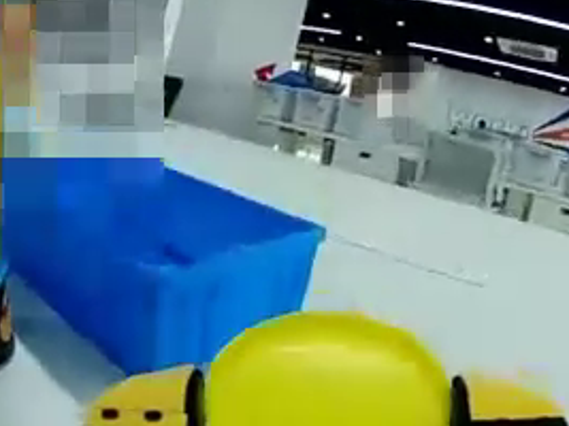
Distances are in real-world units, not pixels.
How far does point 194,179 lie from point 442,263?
13.30 inches

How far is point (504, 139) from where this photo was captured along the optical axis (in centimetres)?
223.4

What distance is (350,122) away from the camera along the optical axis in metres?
2.773

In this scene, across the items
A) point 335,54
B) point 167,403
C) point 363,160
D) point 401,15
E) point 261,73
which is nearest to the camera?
point 167,403

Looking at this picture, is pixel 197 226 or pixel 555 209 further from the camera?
pixel 555 209

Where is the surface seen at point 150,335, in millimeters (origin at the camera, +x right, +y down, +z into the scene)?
(-66, 61, 208)

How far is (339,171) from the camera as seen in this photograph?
44.73 inches

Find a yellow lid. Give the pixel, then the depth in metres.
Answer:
(324, 410), 0.100 metres

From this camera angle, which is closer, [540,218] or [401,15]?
[540,218]

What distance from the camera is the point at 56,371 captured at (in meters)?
0.214

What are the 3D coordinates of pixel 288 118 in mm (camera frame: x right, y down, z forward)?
(25, -623, 2926)

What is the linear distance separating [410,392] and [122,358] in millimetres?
176

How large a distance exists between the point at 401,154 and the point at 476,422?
8.414ft

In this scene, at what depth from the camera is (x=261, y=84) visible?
2.958m

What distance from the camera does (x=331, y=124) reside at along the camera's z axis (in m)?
2.815

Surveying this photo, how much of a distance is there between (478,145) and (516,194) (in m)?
0.388

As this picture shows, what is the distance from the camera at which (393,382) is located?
105 mm

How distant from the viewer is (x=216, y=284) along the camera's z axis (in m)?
0.230
